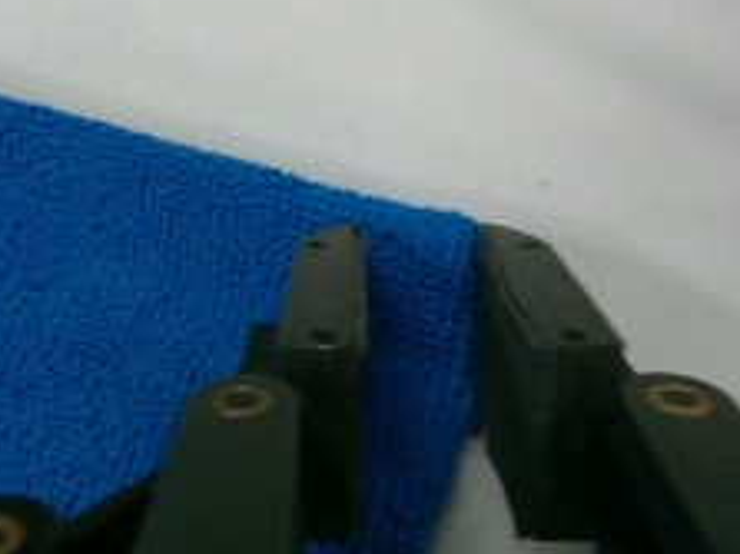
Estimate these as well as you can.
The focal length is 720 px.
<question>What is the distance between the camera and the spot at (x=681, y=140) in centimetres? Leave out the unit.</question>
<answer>12.2</answer>
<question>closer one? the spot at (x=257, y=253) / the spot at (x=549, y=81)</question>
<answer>spot at (x=257, y=253)</answer>
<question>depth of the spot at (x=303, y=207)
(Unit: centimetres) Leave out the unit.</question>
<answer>10.2</answer>
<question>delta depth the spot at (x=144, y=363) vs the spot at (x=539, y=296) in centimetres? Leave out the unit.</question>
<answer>2.1</answer>
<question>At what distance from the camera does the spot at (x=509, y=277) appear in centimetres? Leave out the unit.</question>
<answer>8.2</answer>
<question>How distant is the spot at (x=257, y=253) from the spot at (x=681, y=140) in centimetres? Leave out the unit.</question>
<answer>7.4</answer>
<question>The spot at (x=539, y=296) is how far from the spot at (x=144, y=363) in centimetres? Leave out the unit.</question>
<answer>5.4</answer>
